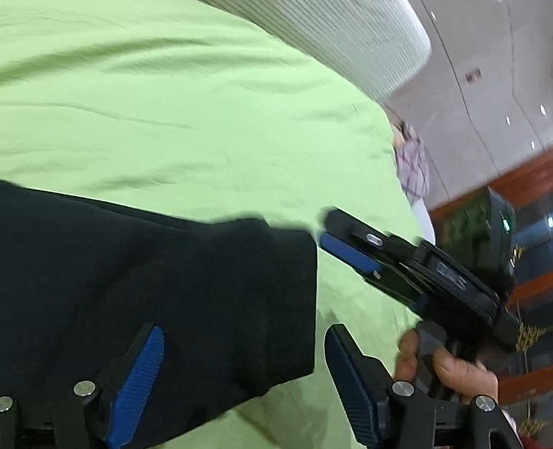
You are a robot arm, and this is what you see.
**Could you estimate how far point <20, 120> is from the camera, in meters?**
0.176 metres.

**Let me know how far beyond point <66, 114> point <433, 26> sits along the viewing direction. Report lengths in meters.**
0.884 metres.

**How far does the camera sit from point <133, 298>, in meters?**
0.189 metres.

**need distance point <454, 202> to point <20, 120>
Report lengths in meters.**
2.717 metres.

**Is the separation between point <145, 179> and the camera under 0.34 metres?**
Yes.

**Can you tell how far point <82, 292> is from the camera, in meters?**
0.169 metres.

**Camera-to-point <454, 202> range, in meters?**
2.267 metres.

